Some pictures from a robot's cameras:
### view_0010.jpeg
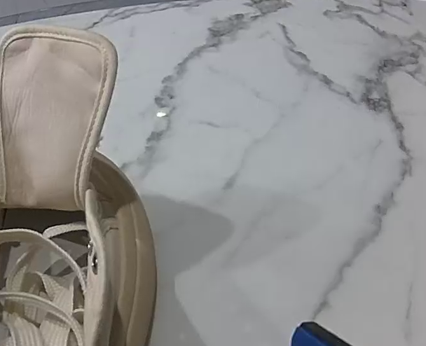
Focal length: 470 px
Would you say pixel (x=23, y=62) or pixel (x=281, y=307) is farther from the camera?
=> Pixel (x=281, y=307)
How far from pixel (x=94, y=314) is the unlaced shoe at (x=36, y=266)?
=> About 65 millimetres
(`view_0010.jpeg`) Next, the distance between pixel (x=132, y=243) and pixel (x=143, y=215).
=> About 27 millimetres
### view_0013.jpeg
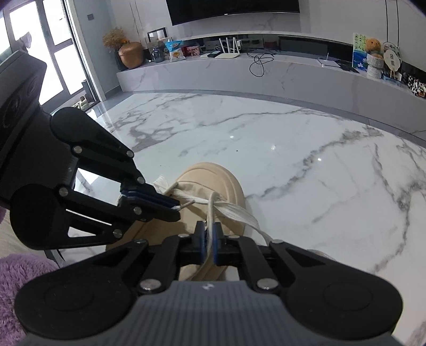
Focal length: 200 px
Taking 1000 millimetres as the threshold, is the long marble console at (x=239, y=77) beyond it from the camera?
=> Yes
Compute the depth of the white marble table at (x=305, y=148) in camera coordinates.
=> About 338 millimetres
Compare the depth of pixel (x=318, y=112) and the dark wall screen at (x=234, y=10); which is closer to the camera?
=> Pixel (x=318, y=112)
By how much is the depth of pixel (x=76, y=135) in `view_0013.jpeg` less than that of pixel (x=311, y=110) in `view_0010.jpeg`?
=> 282 millimetres
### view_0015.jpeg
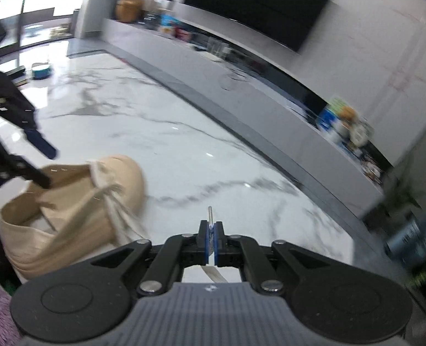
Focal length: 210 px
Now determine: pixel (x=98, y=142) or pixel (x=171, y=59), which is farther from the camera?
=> Pixel (x=171, y=59)
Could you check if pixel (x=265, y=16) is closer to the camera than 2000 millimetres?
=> Yes
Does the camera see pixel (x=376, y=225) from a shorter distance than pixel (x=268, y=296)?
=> No
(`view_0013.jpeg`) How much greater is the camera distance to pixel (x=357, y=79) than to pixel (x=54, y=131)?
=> About 813 millimetres
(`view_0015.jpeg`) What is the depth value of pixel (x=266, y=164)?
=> About 562 millimetres
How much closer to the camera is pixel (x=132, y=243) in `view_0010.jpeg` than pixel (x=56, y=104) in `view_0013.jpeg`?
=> 2338 millimetres
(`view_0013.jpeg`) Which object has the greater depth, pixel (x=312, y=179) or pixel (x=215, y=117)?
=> Pixel (x=215, y=117)
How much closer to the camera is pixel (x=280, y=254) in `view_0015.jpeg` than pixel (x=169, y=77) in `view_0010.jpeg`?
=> 383 millimetres
